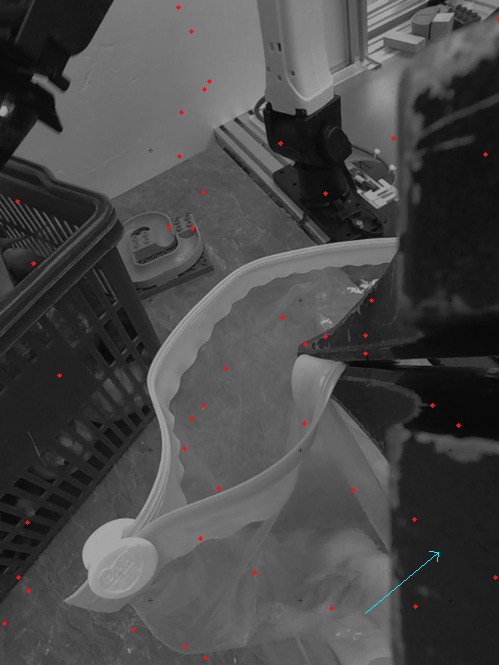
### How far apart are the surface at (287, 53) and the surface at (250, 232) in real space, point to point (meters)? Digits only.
0.226

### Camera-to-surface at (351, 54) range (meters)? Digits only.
0.839

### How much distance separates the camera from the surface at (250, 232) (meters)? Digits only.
0.638

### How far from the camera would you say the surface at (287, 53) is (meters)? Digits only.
0.465

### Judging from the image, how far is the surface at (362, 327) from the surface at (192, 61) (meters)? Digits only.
0.787

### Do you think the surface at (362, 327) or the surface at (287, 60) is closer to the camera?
surface at (362, 327)

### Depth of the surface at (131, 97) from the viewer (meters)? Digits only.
0.731

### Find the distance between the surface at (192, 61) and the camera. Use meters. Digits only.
0.739

